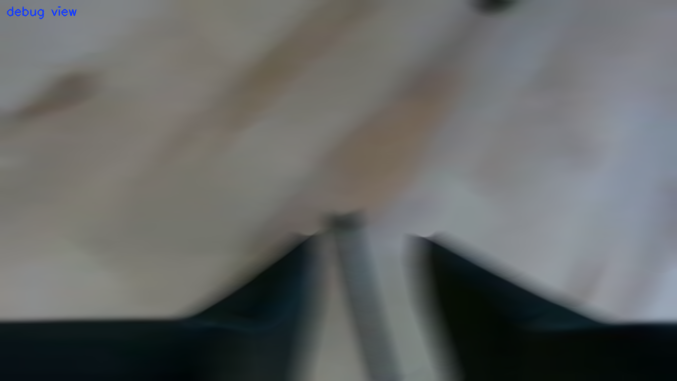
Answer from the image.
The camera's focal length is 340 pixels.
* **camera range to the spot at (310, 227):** 12.2 centimeters.
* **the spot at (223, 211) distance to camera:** 11.9 centimeters.
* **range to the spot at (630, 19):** 16.8 centimeters.
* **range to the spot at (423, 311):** 12.0 centimeters.
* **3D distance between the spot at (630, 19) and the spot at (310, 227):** 18.9 centimeters.
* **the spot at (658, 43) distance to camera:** 16.7 centimeters.
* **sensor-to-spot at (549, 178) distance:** 14.0 centimeters.
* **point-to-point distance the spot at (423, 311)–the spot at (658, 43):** 17.7 centimeters.
